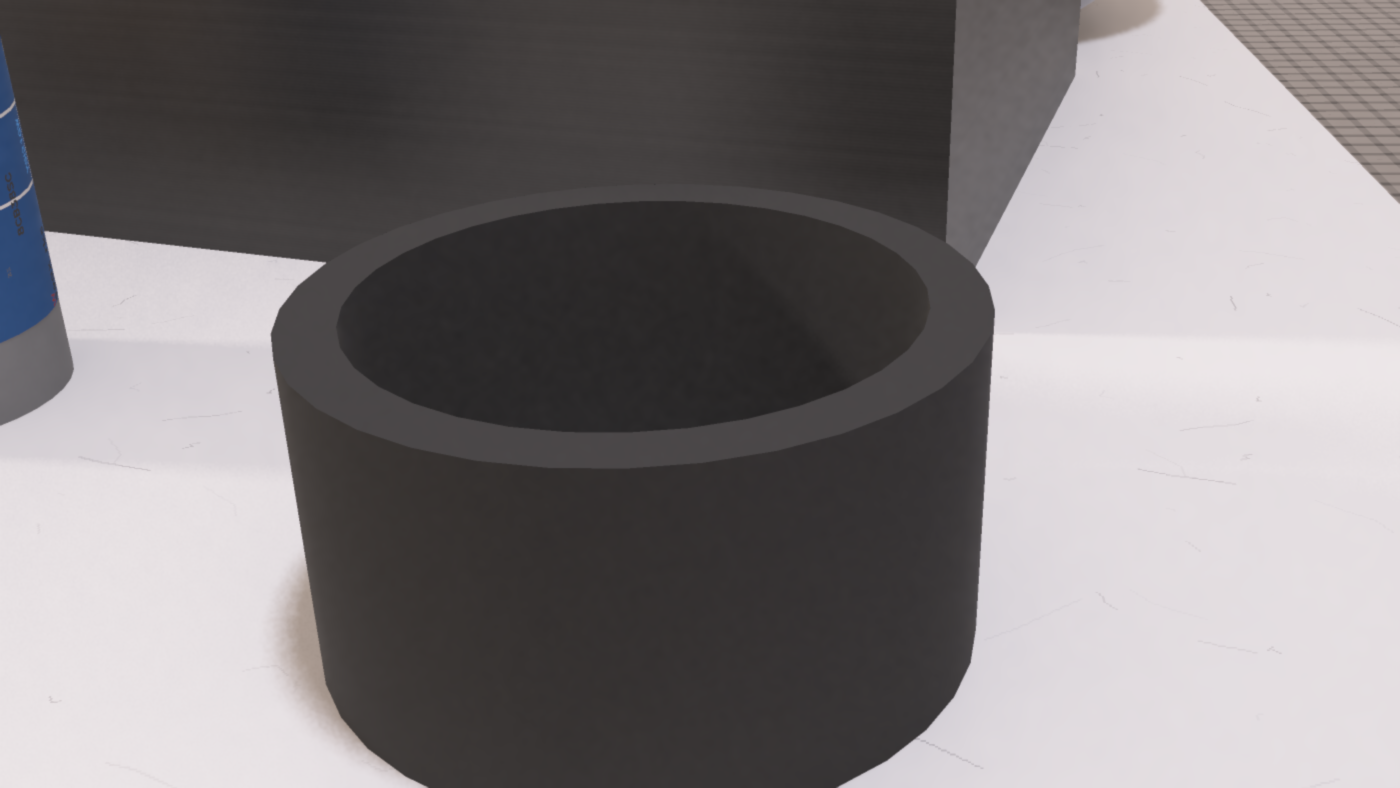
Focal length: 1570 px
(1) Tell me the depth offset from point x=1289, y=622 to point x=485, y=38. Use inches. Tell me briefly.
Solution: Roughly 3.9 inches farther from the camera.
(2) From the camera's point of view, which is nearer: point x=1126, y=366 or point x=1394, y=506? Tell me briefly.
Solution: Should be point x=1394, y=506.
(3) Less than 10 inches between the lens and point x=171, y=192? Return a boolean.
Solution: false
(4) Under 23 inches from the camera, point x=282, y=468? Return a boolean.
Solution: true
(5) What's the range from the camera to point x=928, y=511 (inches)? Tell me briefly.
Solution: The depth is 7.2 inches.
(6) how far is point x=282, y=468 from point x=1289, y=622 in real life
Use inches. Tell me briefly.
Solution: Estimated: 6.3 inches.
